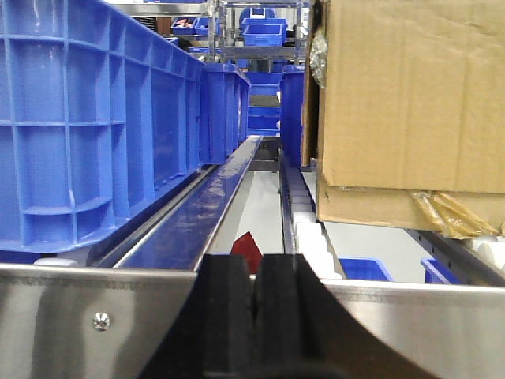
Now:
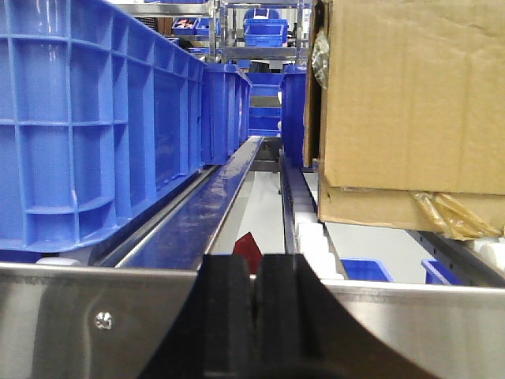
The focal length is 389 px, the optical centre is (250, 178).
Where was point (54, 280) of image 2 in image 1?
[52, 281]
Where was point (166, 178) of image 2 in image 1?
[165, 178]
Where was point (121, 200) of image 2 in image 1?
[119, 200]
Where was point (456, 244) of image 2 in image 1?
[454, 243]
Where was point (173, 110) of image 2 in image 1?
[172, 110]
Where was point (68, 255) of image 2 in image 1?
[66, 255]
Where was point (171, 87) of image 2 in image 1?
[169, 87]
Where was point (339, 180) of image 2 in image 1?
[337, 179]
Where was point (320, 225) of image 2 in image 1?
[319, 224]
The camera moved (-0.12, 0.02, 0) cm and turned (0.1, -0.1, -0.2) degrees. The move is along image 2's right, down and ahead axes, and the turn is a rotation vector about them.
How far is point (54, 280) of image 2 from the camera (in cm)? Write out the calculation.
Same point in image 1: (52, 281)
Lens distortion: small
Without the rotation = (52, 281) rotated by (-0.1, 0.1, 0.2) degrees = (52, 281)
Disparity in x = 52 - 54 = -2 px, too small to triangulate
Estimated depth: about 16.8 cm
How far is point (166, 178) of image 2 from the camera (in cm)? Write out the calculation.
Same point in image 1: (165, 178)
Lens distortion: small
Without the rotation = (165, 178) rotated by (-0.1, 0.1, 0.2) degrees = (166, 178)
Disparity in x = 166 - 166 = 0 px, too small to triangulate
Estimated depth: about 44.5 cm
